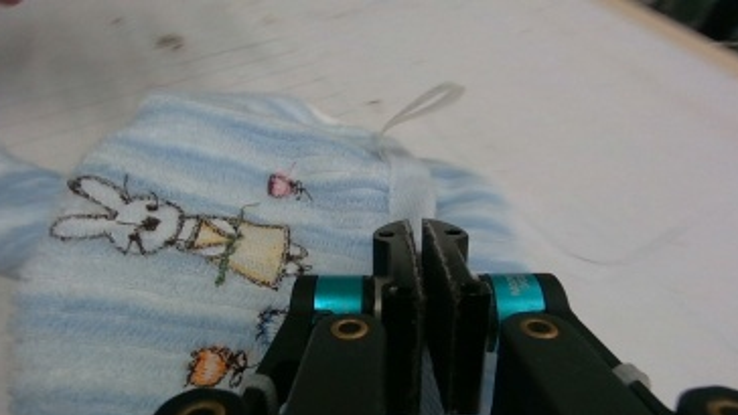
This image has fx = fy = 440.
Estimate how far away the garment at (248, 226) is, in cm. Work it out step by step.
Actual size ≈ 19.5 cm
Opposite edges: (16, 306), (438, 162)
Apparent size = sqrt((438 - 16)^2 + (306 - 162)^2) = 446 px
Depth = focal length * actual size / apparent size = 440 * 19.5 / 446 = 19.2 cm
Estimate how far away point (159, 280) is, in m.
0.17
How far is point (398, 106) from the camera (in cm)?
27.0
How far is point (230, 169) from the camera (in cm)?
20.2
